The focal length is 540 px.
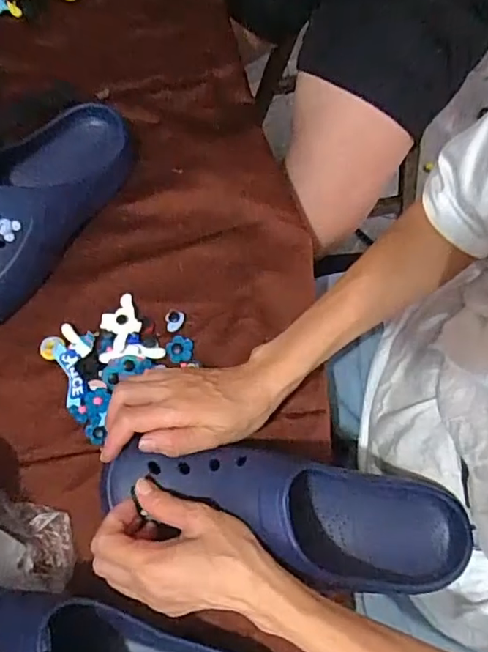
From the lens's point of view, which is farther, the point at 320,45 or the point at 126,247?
the point at 320,45

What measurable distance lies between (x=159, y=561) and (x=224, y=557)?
0.140ft

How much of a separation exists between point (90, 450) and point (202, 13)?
0.525 meters

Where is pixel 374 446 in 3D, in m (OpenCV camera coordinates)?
(0.127, 0.117, 0.534)

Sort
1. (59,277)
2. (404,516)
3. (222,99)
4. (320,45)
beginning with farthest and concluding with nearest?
(320,45), (222,99), (59,277), (404,516)

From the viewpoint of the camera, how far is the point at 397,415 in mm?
509

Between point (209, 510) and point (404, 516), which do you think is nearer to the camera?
point (209, 510)

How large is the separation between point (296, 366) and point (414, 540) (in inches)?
6.61

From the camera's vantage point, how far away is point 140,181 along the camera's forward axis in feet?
1.885

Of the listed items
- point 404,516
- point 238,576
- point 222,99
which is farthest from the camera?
point 222,99

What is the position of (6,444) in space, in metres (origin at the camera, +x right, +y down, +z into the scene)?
(-0.223, 0.111, 0.502)

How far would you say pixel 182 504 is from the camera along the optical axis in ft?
1.266

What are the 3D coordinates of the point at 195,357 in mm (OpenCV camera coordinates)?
(-46, 29, 512)

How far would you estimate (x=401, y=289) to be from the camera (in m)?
0.438

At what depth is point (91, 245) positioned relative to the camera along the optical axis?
559 mm

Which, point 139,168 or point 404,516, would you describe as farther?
point 139,168

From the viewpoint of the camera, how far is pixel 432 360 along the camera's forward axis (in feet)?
1.633

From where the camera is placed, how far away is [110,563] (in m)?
0.368

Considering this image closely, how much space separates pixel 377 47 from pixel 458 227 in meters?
0.445

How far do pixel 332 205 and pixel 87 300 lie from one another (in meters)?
0.316

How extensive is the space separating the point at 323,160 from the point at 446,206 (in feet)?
0.787

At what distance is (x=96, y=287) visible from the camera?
0.537 m

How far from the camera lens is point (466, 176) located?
15.38 inches
